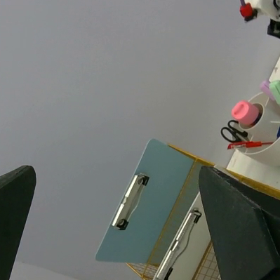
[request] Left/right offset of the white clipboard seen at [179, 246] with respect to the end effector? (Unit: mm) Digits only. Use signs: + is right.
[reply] 73
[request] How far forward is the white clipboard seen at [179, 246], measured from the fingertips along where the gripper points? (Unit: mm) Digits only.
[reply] 36
